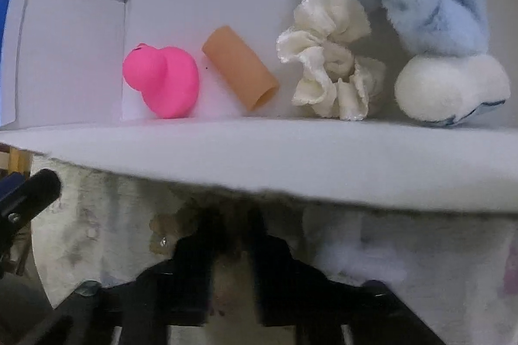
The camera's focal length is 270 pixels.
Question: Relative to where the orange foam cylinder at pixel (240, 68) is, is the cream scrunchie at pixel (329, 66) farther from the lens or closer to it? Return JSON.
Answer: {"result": "closer"}

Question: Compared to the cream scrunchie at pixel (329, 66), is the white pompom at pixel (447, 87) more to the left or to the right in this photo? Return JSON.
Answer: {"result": "right"}

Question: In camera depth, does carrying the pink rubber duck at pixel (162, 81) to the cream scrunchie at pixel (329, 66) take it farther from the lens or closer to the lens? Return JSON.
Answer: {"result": "closer"}

